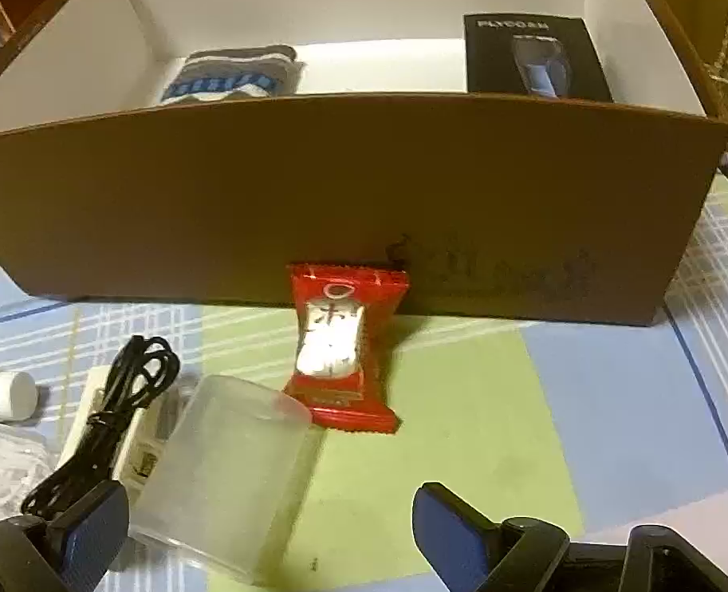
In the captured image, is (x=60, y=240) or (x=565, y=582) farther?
(x=60, y=240)

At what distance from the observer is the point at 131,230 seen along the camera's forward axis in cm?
24.9

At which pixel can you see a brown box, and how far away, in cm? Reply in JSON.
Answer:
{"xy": [336, 204], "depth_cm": 22.2}

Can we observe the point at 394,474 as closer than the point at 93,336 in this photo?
Yes

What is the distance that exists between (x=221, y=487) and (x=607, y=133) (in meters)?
0.185

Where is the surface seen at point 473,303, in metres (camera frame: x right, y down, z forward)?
(0.048, 0.003, 0.261)

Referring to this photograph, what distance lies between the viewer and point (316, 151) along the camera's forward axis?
0.200m

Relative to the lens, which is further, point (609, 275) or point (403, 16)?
point (403, 16)

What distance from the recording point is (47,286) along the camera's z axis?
299 mm

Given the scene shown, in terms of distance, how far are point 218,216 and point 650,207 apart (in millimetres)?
166

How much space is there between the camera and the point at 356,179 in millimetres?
210

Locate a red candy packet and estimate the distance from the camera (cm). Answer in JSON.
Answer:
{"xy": [340, 347], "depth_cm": 23.3}

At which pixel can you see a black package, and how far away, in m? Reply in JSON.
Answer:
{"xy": [534, 57], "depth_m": 0.308}

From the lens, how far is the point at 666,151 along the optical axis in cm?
17.5

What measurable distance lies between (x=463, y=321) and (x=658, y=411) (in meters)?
0.097

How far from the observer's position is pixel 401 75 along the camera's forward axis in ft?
1.263

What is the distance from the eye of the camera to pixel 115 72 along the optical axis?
0.385 meters

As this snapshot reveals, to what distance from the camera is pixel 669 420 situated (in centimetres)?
22.6

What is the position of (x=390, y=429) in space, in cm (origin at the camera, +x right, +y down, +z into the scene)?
(1.1, 5.3, 23.7)

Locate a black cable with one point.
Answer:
(104, 436)

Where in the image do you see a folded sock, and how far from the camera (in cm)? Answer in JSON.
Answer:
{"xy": [232, 73], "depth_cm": 37.0}

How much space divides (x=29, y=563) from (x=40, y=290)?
27.4cm

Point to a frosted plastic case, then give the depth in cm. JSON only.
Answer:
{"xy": [223, 476], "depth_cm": 21.4}
